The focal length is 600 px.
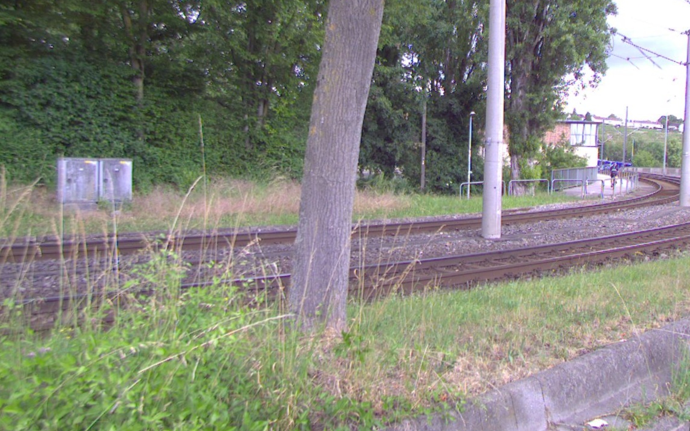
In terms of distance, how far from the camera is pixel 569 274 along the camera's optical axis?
22.8 feet

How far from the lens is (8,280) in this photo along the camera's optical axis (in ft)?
24.7

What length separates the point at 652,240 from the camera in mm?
12822

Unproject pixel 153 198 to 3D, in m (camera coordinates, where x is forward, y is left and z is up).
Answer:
(14.81, 4.46, 0.40)

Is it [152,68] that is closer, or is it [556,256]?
[556,256]

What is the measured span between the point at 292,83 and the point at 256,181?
3225 mm

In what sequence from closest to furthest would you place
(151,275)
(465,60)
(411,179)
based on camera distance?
(151,275) → (411,179) → (465,60)

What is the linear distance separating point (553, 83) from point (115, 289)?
79.1ft

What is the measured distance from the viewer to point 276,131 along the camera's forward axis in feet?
64.7

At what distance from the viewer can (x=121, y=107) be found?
16863 mm

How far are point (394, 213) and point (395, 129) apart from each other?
11659mm

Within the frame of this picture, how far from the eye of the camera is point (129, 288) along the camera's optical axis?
7538 millimetres

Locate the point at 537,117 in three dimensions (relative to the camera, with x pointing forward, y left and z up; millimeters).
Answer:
(27155, -9071, 4410)

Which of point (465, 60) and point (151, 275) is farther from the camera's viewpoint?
point (465, 60)

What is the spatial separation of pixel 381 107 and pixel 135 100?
39.1ft

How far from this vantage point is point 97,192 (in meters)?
14.8

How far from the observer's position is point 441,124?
30597 millimetres

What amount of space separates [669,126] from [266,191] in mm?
54843

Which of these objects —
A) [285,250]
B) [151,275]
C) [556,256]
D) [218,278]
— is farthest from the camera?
[556,256]

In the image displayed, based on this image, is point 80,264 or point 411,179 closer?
point 80,264

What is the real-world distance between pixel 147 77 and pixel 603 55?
2149cm

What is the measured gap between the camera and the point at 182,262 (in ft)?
28.1

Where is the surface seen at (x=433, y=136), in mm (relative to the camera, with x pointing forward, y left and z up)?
(31688, -4766, 4079)
